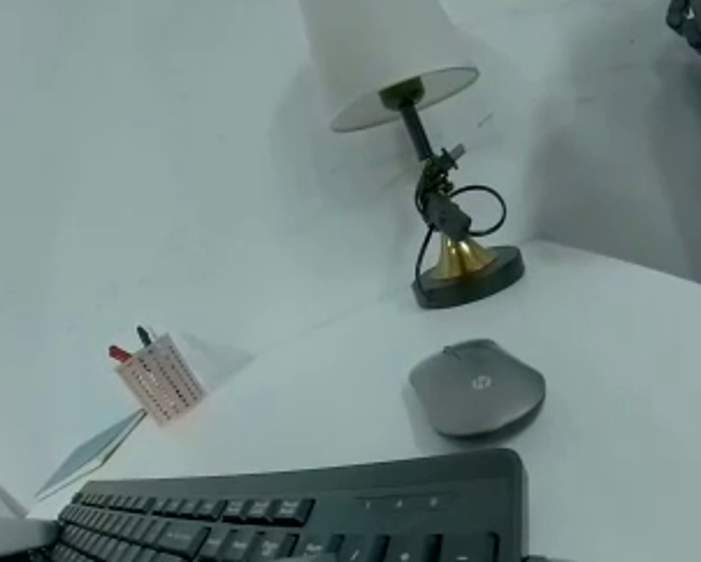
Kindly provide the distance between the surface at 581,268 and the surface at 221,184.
Around 17.9 inches, point to point.
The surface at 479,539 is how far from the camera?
3.3 inches from the camera.
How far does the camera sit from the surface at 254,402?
Close to 13.9 inches.
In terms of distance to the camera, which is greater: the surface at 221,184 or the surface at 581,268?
The surface at 221,184 is the farther one.
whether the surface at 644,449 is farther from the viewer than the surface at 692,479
Yes
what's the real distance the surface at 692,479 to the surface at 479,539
Straight line: 3.4 inches.
